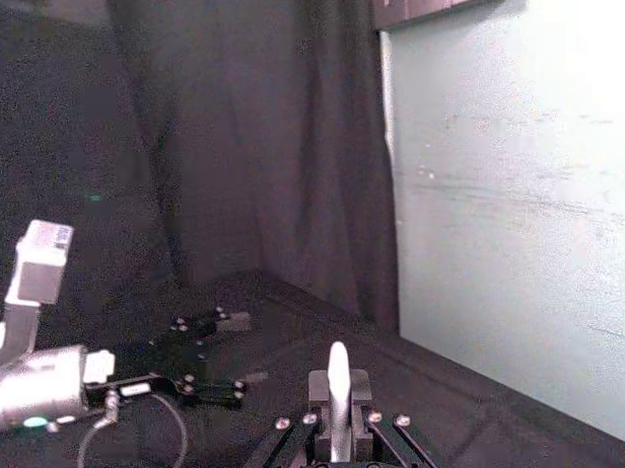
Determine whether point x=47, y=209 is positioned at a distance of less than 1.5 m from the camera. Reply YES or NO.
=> YES
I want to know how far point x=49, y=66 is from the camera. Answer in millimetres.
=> Somewhere near 629 mm.
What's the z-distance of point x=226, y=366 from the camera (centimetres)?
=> Its depth is about 54.7 cm.
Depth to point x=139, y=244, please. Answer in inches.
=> About 30.4 in.
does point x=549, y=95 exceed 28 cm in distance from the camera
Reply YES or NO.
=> YES
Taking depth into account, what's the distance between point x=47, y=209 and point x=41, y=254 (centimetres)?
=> approx 51.4 cm
